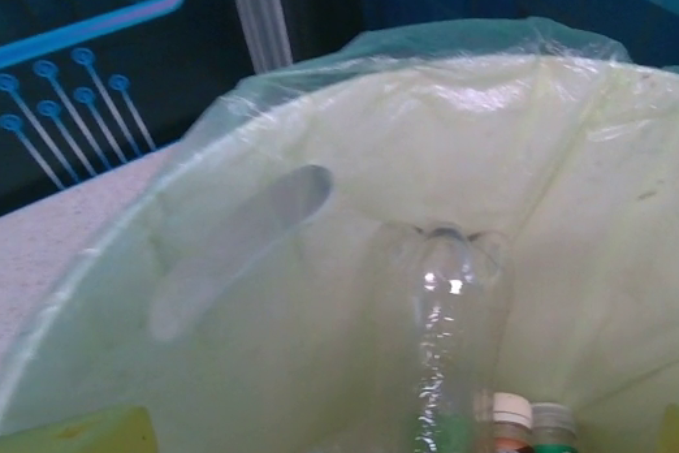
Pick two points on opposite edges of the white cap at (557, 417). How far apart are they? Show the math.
True size ≈ 2.5 cm
Endpoints: (532, 413), (573, 420)
Size in the image = √((573 − 532)² + (420 − 413)²) = 42 px
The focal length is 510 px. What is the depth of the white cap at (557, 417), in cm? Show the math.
Distance = focal length × true size ÷ size in the image = 510 × 2.5 ÷ 42 = 30.4 cm
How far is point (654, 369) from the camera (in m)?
0.251
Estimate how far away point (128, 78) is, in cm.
55.2
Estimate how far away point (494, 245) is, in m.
0.238
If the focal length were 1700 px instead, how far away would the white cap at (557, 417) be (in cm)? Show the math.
Distance = focal length × true size ÷ size in the image = 1700 × 2.5 ÷ 42 = 101.2 cm
